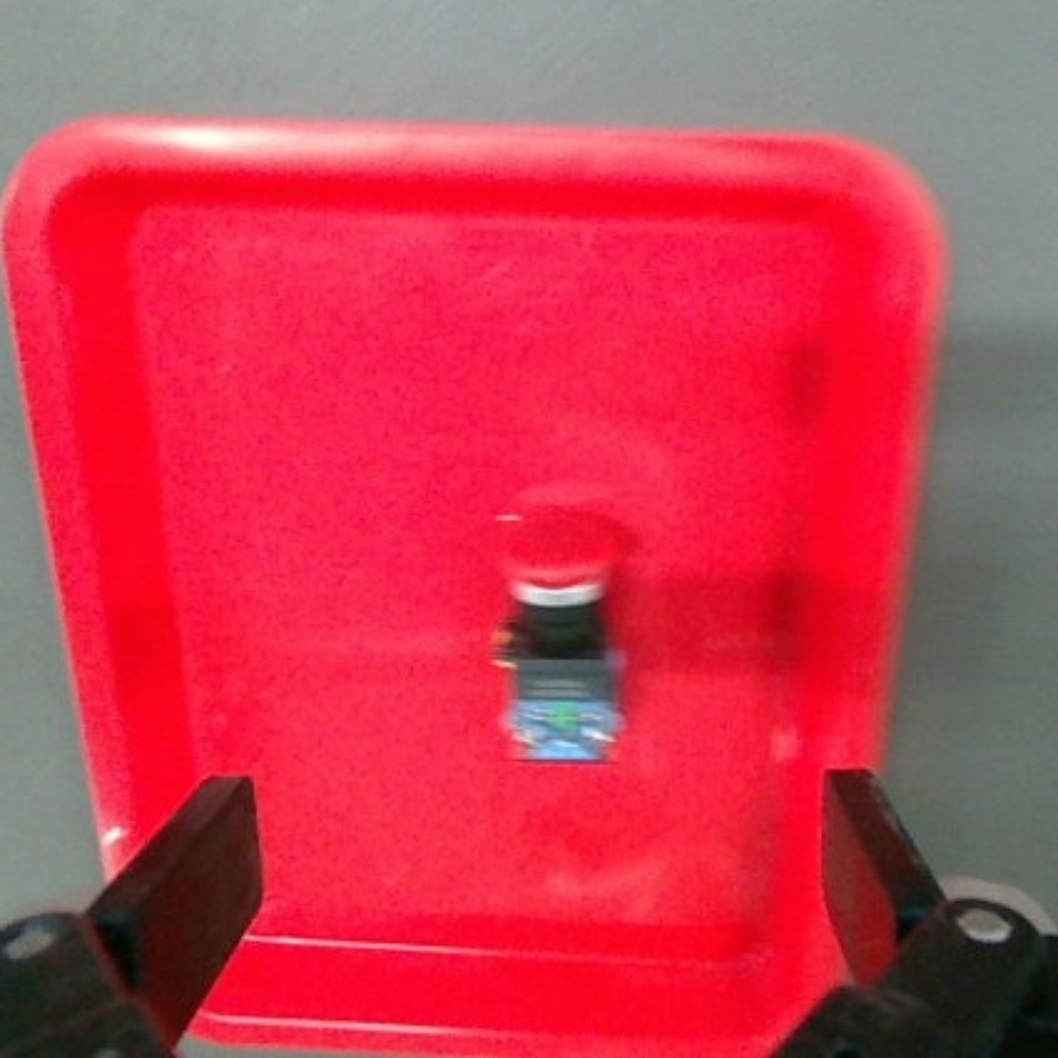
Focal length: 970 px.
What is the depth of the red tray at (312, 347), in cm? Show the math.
Actual size: about 27.1 cm
Opposite edges: (58, 581), (899, 600)
Size in the image = sqrt((899 - 58)^2 + (600 - 581)^2) = 841 px
Distance = focal length * actual size / size in the image = 970 * 27.1 / 841 = 31.3 cm
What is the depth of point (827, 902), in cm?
14.8
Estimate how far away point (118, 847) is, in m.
0.35
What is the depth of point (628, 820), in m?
0.36
